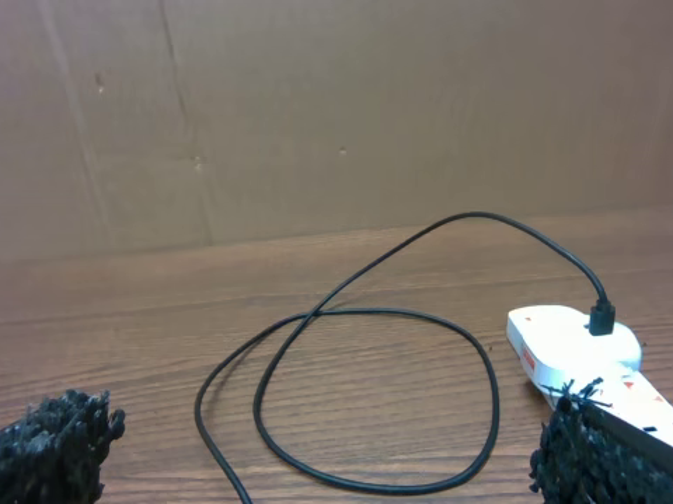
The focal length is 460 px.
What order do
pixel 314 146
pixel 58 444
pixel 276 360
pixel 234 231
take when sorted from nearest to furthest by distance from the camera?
pixel 58 444, pixel 276 360, pixel 314 146, pixel 234 231

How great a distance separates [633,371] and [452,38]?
408 mm

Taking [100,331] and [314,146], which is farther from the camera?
[314,146]

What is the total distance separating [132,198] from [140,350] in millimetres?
264

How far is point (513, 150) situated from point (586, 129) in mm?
93

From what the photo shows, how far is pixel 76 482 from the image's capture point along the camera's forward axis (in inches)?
3.27

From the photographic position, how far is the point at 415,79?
0.55 m

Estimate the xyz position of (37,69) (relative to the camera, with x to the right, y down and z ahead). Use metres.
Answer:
(-0.365, -0.224, 0.545)

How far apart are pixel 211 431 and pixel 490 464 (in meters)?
0.20

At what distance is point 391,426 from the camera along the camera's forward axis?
0.32 meters

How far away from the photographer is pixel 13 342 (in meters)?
0.47

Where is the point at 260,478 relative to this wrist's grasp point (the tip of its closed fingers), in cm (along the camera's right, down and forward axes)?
(-4.9, 11.4, 20.1)

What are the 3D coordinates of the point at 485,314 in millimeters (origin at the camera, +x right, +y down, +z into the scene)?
(141, 59, 432)

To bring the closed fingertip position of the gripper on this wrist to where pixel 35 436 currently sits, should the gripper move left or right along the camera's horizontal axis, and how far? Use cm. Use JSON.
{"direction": "left", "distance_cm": 4.6}

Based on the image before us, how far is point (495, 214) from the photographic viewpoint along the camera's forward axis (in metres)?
0.60

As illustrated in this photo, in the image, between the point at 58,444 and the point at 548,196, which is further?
the point at 548,196

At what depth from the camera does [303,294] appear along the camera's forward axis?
49.5 cm

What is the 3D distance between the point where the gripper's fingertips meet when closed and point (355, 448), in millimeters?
237

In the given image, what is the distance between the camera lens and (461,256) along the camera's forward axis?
0.54 metres

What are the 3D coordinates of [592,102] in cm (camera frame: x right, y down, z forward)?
(31.7, -18.5, 56.3)

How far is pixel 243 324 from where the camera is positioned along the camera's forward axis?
0.46 m

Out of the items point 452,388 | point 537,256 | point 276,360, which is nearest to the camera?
point 452,388

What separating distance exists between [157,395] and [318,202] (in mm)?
332

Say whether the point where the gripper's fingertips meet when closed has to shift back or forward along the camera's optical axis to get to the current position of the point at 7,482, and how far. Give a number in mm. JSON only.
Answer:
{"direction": "back", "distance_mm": 29}

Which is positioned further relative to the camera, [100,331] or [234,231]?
[234,231]

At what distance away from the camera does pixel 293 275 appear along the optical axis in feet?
1.76

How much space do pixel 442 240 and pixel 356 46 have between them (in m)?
0.26
